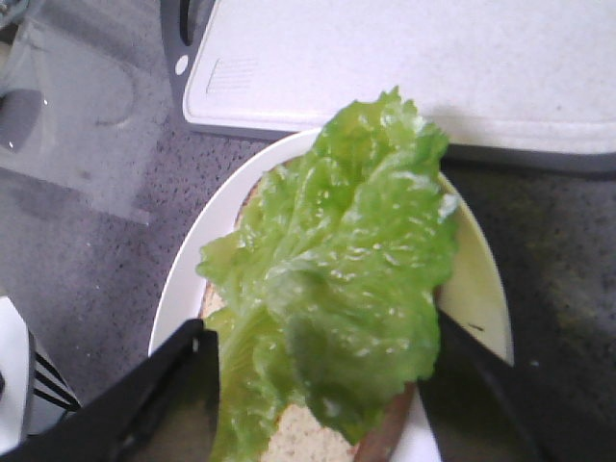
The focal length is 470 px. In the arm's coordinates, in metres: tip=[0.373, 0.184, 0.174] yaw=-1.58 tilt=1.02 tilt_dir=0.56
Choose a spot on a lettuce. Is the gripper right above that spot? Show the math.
Lettuce: at (346, 261)
Spot straight below the gripper: (317, 349)
Offset right in the picture ≈ 0.009 m
Offset up in the picture ≈ 0.022 m
Picture right, in the arm's axes = (cos(yaw), sin(yaw)) = (cos(-1.58), sin(-1.58)) = (-0.009, -1.000)
Picture up, in the arm's axes = (-sin(yaw), cos(yaw)) = (1.000, -0.009)
Move = offset right × picture right + offset up × picture up = 0.009 × (-0.009, -1.000) + 0.022 × (1.000, -0.009) = (0.022, -0.009) m
Target = tip + move = (0.373, 0.184) + (0.022, -0.009) = (0.395, 0.175) m
Distance to move = √(0.022² + (-0.009)²) = 0.024 m
Lined up (within 0.02 m)? 0.024 ≥ 0.02, so no
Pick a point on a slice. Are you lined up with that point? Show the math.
Slice: at (299, 438)
Spot straight below the gripper: (317, 349)
Offset right in the picture ≈ -0.044 m
Offset up in the picture ≈ -0.018 m
Picture right, in the arm's axes = (cos(yaw), sin(yaw)) = (cos(-1.58), sin(-1.58)) = (-0.009, -1.000)
Picture up, in the arm's axes = (-sin(yaw), cos(yaw)) = (1.000, -0.009)
Move = offset right × picture right + offset up × picture up = -0.044 × (-0.009, -1.000) + (-0.018) × (1.000, -0.009) = (-0.018, 0.044) m
Target = tip + move = (0.373, 0.184) + (-0.018, 0.044) = (0.355, 0.228) m
Distance to move = √((-0.018)² + 0.044²) = 0.048 m
Lined up (within 0.02 m)? 0.048 ≥ 0.02, so no
